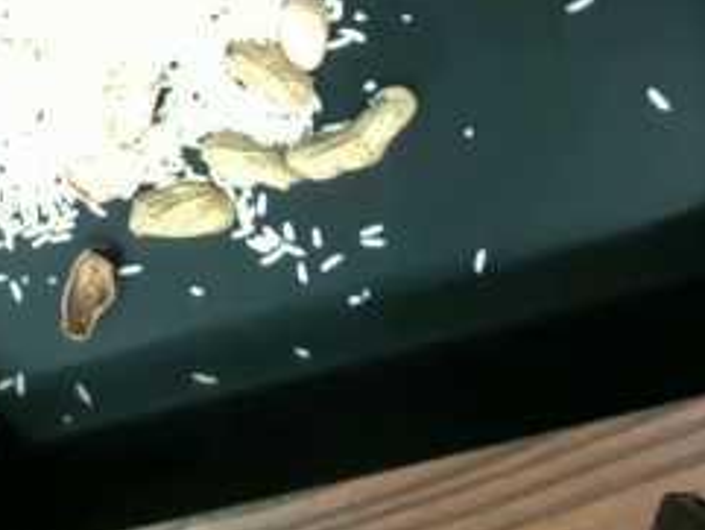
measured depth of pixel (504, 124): 0.239 metres
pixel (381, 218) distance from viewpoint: 0.246 metres
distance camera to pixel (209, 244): 0.246 metres
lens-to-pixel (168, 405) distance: 0.263 metres
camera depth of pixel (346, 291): 0.253 metres
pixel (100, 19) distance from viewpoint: 0.221 metres
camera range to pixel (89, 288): 0.247 metres
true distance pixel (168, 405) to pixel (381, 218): 0.079 metres
